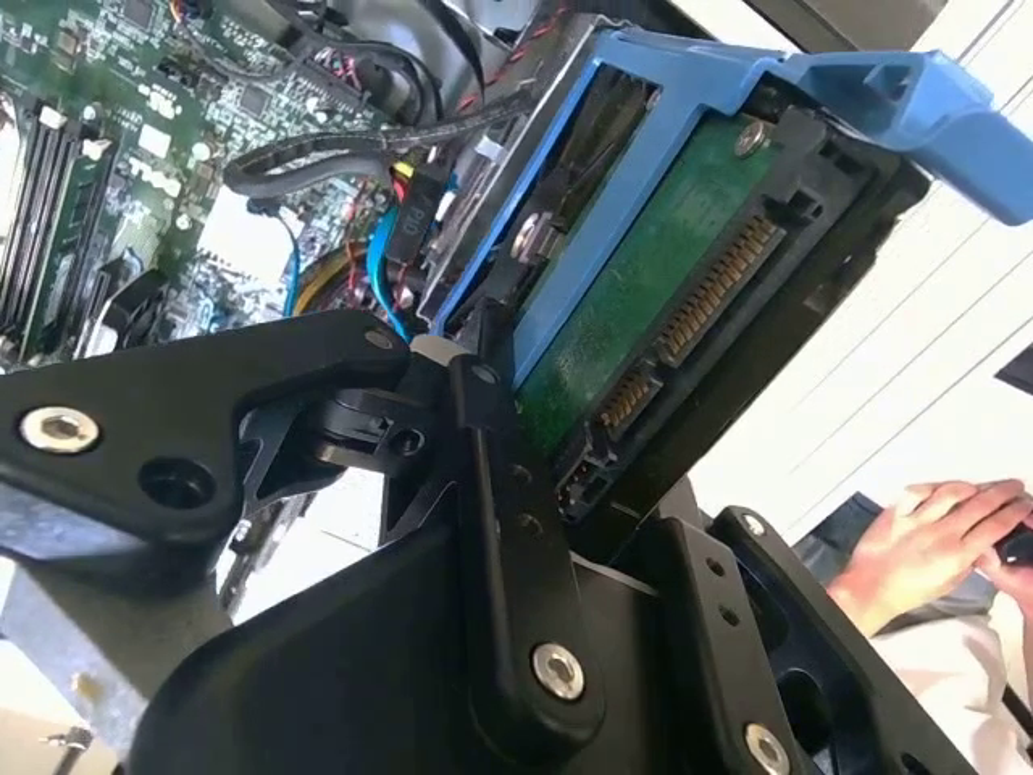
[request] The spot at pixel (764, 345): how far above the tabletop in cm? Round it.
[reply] 26cm
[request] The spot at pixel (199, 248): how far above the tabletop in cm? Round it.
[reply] 0cm
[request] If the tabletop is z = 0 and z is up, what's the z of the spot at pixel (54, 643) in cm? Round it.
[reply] 30cm
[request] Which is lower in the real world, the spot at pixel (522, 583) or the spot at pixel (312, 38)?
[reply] the spot at pixel (312, 38)
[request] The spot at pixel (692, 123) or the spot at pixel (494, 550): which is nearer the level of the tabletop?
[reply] the spot at pixel (692, 123)
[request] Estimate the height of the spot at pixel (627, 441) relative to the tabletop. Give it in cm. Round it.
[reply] 26cm
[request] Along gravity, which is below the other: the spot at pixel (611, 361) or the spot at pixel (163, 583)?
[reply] the spot at pixel (611, 361)
